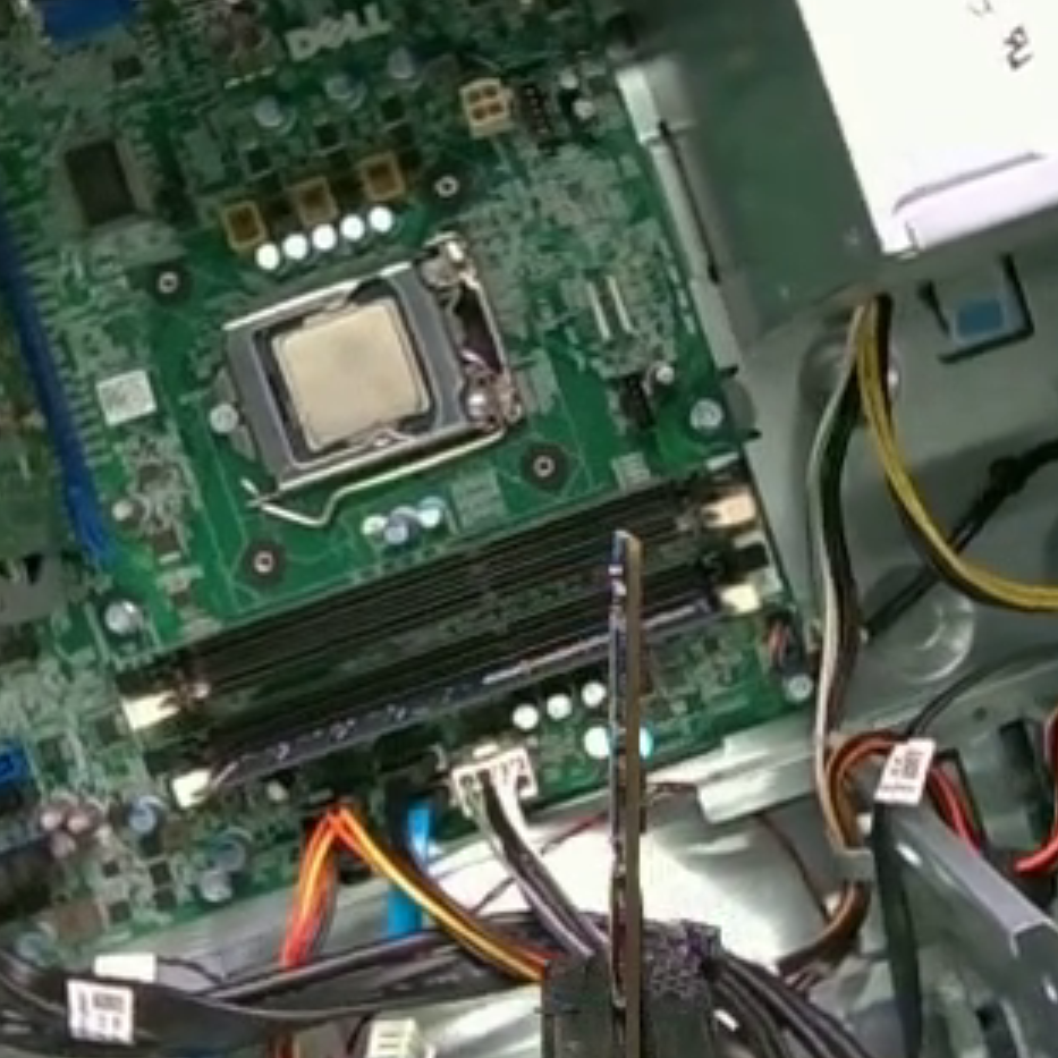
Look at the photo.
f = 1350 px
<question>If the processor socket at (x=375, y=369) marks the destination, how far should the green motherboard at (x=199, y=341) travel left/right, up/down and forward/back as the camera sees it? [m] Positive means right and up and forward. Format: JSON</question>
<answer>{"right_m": 0.046, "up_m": -0.008, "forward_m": -0.006}</answer>
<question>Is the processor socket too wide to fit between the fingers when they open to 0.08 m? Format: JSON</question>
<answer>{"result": false}</answer>
